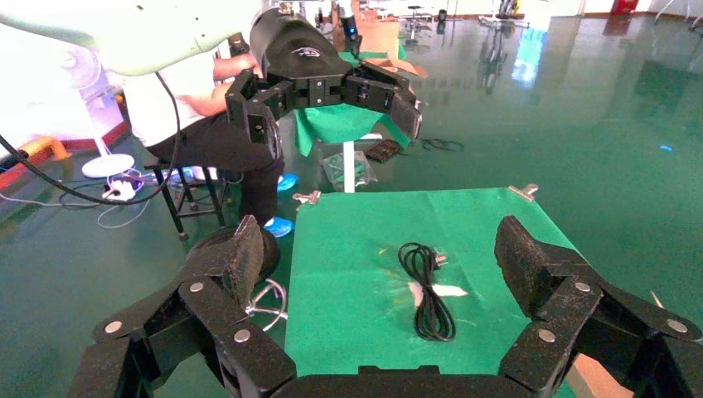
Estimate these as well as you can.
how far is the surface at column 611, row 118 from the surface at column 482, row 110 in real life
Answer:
As the crow flies, the surface at column 482, row 110 to the surface at column 611, row 118 is 3.7 feet.
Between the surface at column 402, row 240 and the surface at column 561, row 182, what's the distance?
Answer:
Measured in 3D, the distance from the surface at column 402, row 240 to the surface at column 561, row 182 is 6.8 feet.
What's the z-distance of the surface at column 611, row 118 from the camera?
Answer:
The surface at column 611, row 118 lies at roughly 10.7 feet from the camera.
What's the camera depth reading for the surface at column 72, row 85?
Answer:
Seen from the camera, the surface at column 72, row 85 lies at a depth of 8.0 feet.
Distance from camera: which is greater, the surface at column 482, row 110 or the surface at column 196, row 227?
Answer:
Of the pair the surface at column 482, row 110 and the surface at column 196, row 227, the one farther out is the surface at column 482, row 110.
